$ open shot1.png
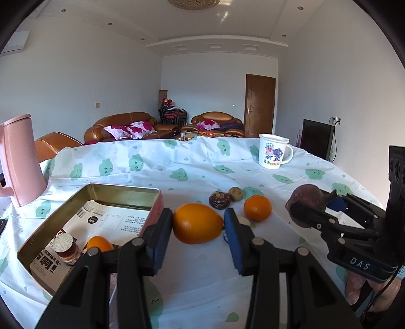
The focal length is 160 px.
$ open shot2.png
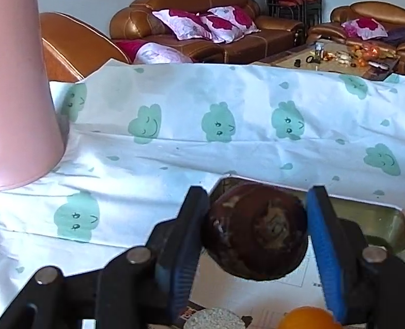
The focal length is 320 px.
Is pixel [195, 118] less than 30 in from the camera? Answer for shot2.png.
yes

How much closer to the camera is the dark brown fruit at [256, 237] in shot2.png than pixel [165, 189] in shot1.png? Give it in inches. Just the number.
8.3

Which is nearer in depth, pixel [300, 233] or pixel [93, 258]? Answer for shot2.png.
pixel [300, 233]

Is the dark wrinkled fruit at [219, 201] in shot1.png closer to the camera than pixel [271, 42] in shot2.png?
yes

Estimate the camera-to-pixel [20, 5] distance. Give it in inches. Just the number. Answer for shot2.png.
10.0

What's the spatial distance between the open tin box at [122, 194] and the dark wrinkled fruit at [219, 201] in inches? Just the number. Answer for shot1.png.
6.6

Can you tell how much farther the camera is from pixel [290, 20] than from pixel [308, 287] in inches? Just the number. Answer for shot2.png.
127.3

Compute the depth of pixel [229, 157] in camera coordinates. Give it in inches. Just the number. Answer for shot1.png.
19.8

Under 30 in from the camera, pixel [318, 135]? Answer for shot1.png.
no

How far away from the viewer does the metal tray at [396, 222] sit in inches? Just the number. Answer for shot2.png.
8.1

